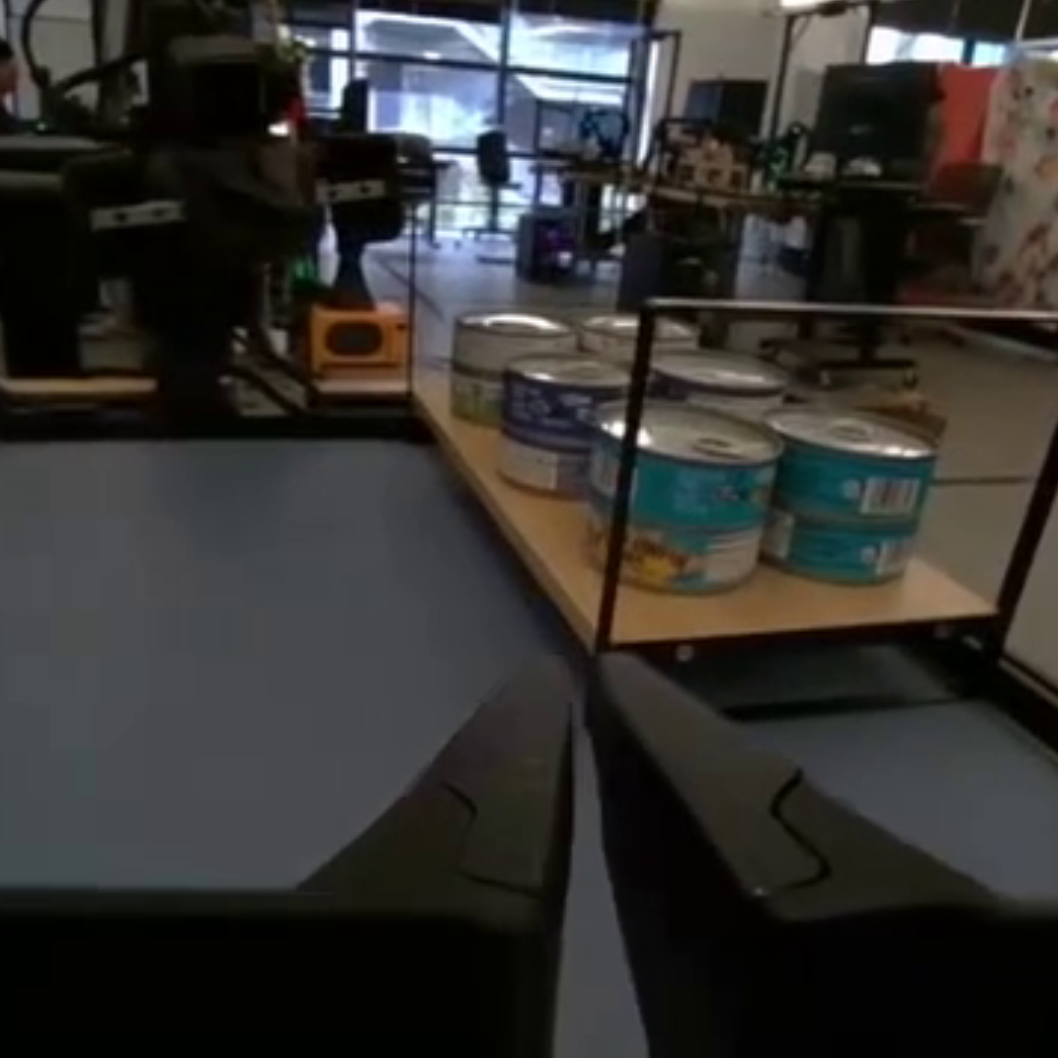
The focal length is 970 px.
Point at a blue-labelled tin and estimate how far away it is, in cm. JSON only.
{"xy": [854, 460], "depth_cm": 42.9}
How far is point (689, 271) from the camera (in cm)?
449.3
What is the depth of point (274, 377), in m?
0.764
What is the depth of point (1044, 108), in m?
4.623
